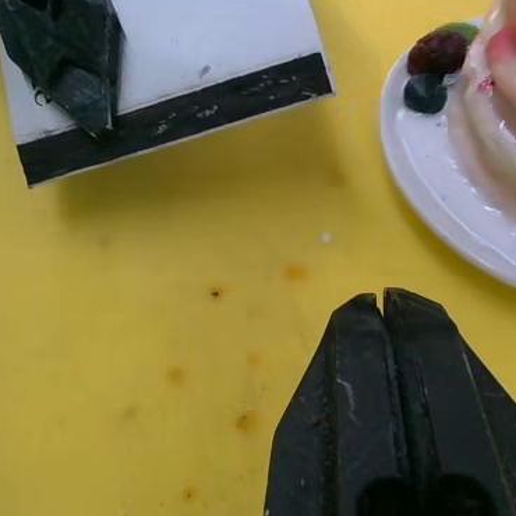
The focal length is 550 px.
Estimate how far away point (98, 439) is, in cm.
13.3
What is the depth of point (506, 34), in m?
0.143
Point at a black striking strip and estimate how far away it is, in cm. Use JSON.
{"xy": [300, 80], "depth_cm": 14.6}
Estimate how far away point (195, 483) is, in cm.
13.1
